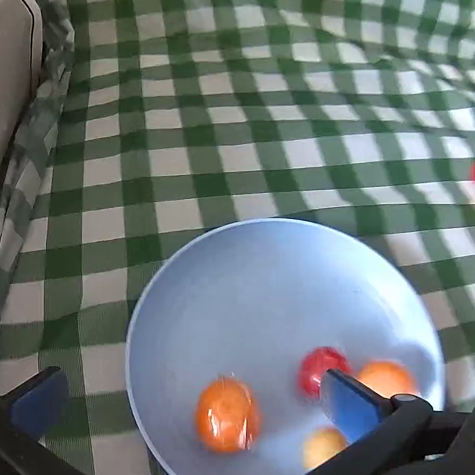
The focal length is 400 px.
**Which side should I shove the red fruit at (320, 359) from, left or right, so it slides out of the frame across the more distant side edge?**
Right.

**To swap the red fruit at (320, 359) and the orange fruit at (227, 420), which way should someone at the camera slide the orange fruit at (227, 420), right or left?**
Right.

